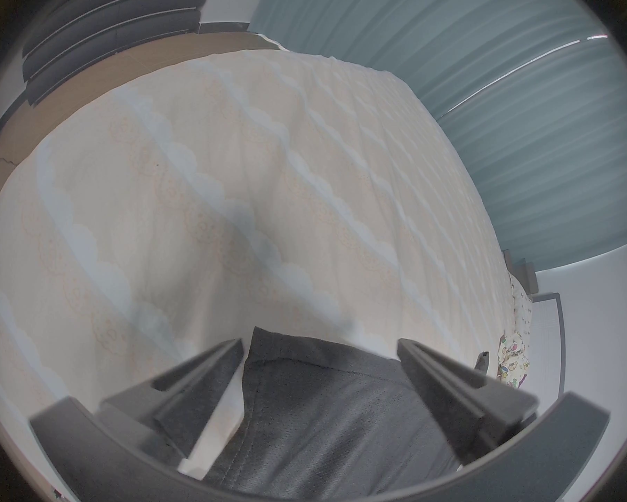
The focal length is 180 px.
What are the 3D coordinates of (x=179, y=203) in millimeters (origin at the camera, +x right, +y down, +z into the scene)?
(-74, -27, 85)

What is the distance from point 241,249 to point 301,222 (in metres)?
0.045

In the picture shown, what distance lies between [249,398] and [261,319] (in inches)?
1.76

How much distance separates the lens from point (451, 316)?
20.9 centimetres

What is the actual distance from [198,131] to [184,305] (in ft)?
0.363

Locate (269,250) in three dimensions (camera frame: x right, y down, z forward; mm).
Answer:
(-26, 0, 107)

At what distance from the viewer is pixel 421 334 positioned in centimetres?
16.3

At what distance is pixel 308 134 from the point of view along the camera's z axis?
15.1cm

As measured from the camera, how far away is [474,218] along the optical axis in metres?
0.463

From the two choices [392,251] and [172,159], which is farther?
[392,251]

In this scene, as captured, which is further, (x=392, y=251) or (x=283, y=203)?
(x=392, y=251)

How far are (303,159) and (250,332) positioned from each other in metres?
0.131

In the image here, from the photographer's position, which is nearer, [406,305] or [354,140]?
[406,305]

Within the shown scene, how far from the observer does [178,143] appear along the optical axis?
0.290 feet

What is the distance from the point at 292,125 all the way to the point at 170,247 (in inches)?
5.51

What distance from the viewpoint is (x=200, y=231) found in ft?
0.290

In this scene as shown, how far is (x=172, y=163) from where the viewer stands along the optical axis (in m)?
0.085

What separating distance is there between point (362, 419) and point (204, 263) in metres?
0.149

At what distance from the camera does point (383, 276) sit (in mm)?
152

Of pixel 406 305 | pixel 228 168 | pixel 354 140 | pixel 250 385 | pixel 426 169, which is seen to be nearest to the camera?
pixel 250 385

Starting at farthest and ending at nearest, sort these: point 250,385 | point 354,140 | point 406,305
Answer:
1. point 354,140
2. point 406,305
3. point 250,385

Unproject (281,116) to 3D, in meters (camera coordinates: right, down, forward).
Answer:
(-0.029, -0.121, 0.139)

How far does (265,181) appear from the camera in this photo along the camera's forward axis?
0.382ft
